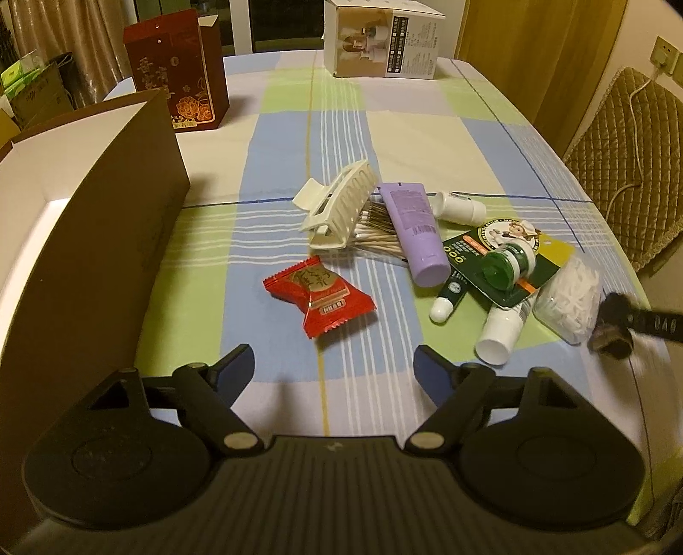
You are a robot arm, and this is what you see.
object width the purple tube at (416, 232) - 32 mm.
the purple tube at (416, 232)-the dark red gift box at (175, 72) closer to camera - The purple tube.
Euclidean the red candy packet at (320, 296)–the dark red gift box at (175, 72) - 327 mm.
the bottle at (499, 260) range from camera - 212 mm.
